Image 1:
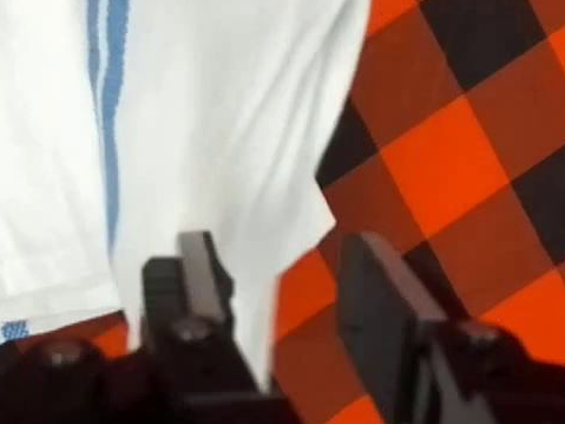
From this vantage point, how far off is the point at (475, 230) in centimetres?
About 37.5 centimetres.
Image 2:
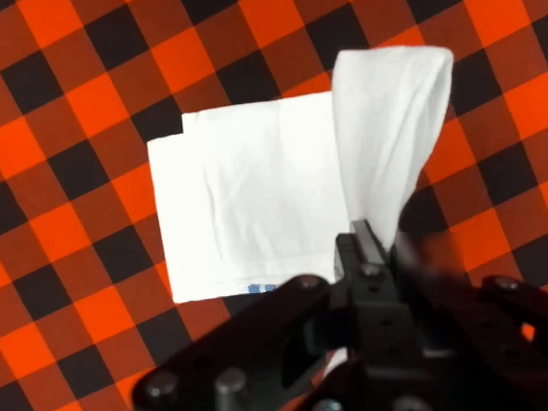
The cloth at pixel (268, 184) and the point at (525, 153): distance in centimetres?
About 21.5 centimetres.
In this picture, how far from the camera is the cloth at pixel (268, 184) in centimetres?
About 36.6 centimetres.
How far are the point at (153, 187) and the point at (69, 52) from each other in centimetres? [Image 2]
About 12.8 centimetres.
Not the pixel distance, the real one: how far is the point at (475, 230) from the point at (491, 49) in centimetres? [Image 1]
About 7.3 centimetres.
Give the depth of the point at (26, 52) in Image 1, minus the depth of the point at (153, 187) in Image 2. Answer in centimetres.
-6.1 centimetres.
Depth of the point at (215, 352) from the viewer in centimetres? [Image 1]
About 12.5 centimetres.
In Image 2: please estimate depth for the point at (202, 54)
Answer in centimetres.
About 35.6 centimetres.
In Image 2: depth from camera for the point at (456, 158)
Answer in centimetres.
About 35.6 centimetres.
